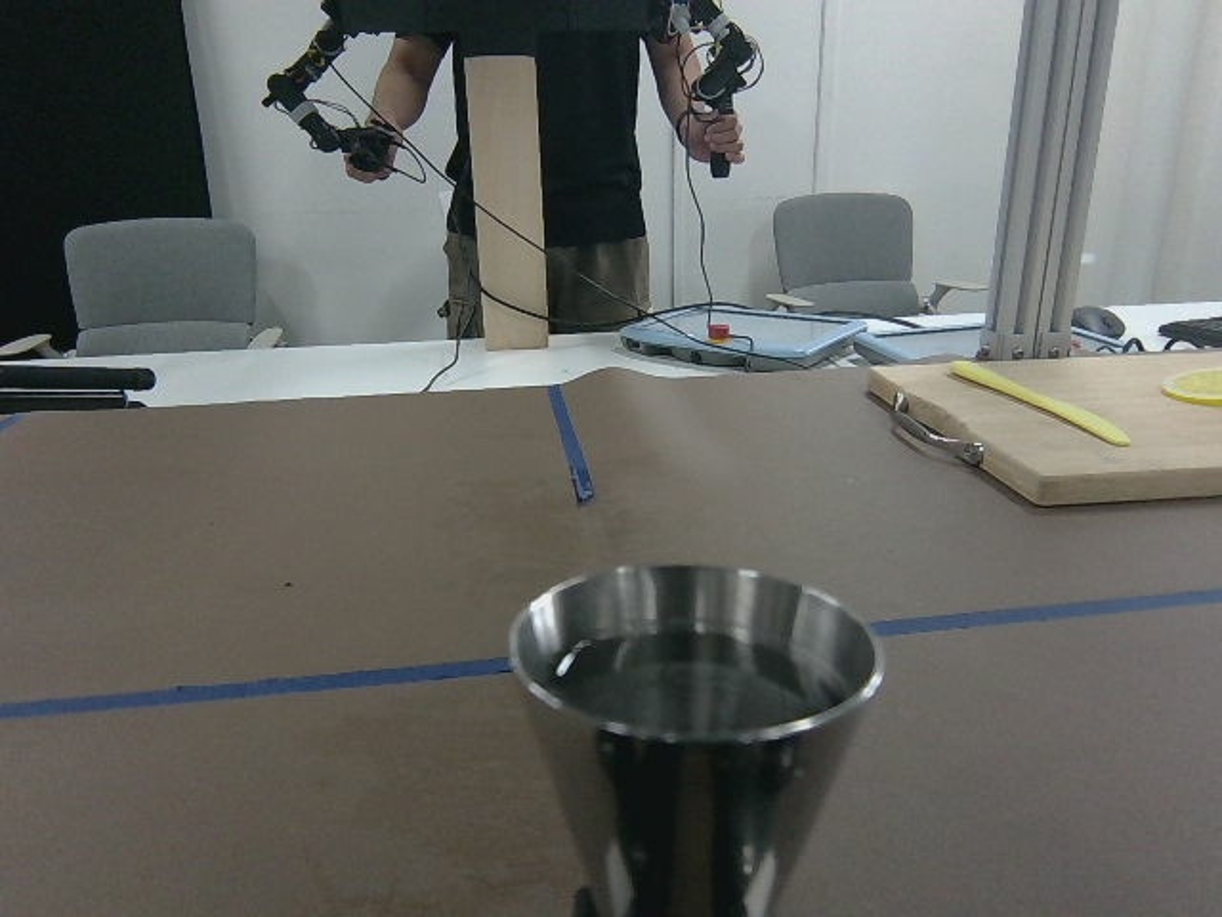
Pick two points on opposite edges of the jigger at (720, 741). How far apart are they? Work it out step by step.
Actual size ≈ 6.1 cm
Edges: (541, 741), (846, 741)
Size in pixels = 846 - 541 = 305 px
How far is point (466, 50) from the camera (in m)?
1.168
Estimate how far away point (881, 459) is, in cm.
53.7
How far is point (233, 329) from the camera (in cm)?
214.2
